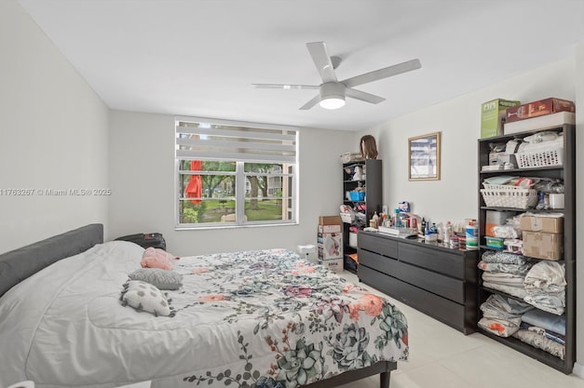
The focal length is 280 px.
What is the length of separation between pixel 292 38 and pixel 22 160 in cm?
202

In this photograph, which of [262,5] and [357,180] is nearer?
[262,5]

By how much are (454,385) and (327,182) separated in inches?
142

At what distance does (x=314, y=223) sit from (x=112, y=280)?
3.73 metres

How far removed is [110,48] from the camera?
2.32 meters

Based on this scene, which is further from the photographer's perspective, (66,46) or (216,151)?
(216,151)

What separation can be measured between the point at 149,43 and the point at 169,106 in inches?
67.3

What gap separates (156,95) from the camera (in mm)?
3410

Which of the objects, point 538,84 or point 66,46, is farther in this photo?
point 538,84

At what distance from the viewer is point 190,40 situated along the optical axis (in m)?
2.19

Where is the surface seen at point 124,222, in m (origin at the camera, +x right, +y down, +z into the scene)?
(-2.40, 0.41, 4.04)

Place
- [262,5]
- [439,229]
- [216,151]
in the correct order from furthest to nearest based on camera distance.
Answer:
[216,151], [439,229], [262,5]

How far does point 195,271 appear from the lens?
2.74m

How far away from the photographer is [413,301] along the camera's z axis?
349 centimetres

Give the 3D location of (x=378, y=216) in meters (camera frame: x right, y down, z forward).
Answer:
(1.43, 0.37, 4.70)

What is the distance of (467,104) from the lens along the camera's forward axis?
3.38 m

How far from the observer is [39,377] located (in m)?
1.24

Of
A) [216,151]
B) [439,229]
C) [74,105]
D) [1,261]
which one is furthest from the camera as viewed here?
[216,151]

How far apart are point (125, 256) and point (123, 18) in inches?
71.1

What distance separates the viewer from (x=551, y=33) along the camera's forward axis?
2.14 meters

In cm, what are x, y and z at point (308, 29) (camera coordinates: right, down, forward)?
(12, -119, 205)

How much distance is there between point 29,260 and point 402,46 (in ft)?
9.67

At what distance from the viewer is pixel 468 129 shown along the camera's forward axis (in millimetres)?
3373
